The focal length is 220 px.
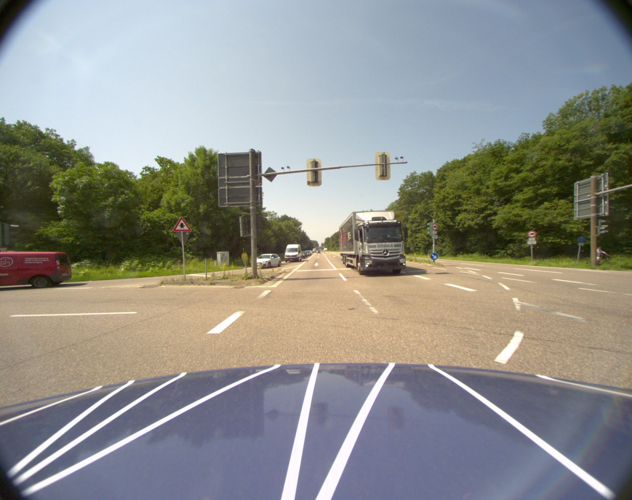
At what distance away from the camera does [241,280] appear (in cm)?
1134

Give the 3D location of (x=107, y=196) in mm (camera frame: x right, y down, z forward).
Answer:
(-17187, -4537, 18173)

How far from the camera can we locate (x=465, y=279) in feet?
34.6

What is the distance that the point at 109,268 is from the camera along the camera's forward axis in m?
17.7

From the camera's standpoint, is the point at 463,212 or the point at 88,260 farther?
the point at 463,212

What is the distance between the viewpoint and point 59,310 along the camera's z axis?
22.1 feet

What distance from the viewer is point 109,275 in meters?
14.9

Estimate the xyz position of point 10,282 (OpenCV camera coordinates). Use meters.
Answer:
(-14.14, 1.36, 10.23)

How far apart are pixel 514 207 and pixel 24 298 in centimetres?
4050

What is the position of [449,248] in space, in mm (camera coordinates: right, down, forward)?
(23059, -643, 38844)

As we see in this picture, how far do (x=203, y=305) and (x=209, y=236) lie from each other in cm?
2294

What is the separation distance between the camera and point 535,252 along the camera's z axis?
27588mm

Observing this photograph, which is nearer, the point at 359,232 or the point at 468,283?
the point at 468,283

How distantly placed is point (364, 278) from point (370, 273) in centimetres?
221

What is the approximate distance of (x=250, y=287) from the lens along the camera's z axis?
33.2 ft

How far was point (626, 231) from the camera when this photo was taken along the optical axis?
72.7ft

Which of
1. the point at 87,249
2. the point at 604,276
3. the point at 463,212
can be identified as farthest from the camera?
the point at 463,212

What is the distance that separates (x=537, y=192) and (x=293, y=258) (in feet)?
95.9

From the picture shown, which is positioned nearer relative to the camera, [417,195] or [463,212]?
[463,212]

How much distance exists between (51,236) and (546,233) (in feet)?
163

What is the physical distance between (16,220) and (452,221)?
49857mm

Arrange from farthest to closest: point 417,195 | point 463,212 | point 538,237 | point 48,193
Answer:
point 417,195
point 463,212
point 538,237
point 48,193

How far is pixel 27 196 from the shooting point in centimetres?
1848
